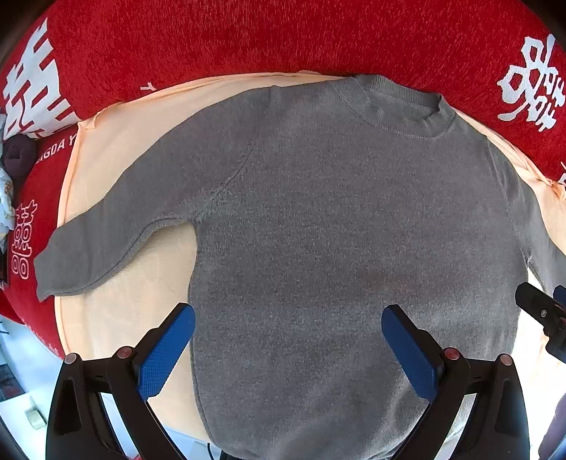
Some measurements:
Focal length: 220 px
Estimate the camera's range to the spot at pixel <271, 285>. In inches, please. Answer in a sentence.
The estimated depth of the spot at pixel <271, 285> from the camera is 6.4 in.
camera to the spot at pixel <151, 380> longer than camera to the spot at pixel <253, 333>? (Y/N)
N
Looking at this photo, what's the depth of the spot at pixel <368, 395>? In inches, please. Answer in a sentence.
In this image, the depth of the spot at pixel <368, 395> is roughly 5.3 in.
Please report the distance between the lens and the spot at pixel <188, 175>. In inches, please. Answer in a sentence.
Measured from the camera, the spot at pixel <188, 175> is 7.4 in away.
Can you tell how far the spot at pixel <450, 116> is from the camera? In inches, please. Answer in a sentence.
The camera is separated from the spot at pixel <450, 116> by 7.3 in.
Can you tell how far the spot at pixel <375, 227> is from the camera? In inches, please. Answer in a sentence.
From where the picture was taken, the spot at pixel <375, 227> is about 6.6 in away.
